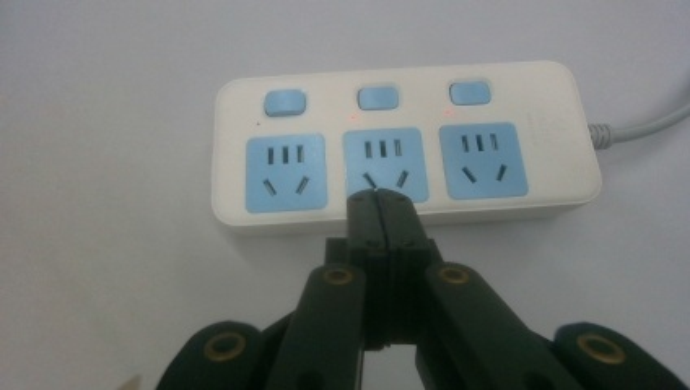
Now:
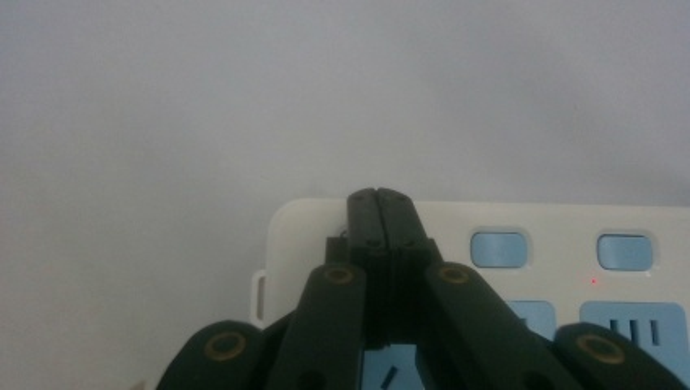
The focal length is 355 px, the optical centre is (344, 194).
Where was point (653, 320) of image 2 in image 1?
[492, 134]
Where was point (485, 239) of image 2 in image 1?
[367, 92]
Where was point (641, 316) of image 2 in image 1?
[484, 131]
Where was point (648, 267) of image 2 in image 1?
[487, 101]
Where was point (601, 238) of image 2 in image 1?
[452, 85]
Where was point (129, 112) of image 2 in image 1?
[124, 58]
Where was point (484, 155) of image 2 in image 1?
[383, 64]
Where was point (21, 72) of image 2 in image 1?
[49, 39]
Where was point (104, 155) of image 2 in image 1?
[106, 87]
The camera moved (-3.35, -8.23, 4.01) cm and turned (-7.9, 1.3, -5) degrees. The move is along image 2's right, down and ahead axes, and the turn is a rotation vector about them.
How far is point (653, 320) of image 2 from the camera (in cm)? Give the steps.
Match in image 1: (492, 134)
Lens distortion: small
Corrected for the turn = (492, 134) rotated by (7.9, -1.3, 5) degrees = (494, 96)
Parallax in y = 96 − 320 = -224 px
Pixels from centre = 96 − 194 = -98 px
Depth = (focal length × move down − pixels from centre × move ahead) / parallax = (355 × (-8.23) − (-98) × 4.01) / (-224) = (-2921.65 − (-392.98)) / (-224) = -2528.67 / (-224) = 11.3 cm
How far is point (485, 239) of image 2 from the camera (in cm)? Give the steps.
Match in image 1: (367, 92)
Lens distortion: small
Corrected for the turn = (367, 92) rotated by (7.9, -1.3, 5) degrees = (371, 39)
Parallax in y = 39 − 239 = -200 px
Pixels from centre = 39 − 194 = -155 px
Depth = (focal length × move down − pixels from centre × move ahead) / parallax = (355 × (-8.23) − (-155) × 4.01) / (-200) = (-2921.65 − (-621.55)) / (-200) = -2300.1 / (-200) = 11.5 cm
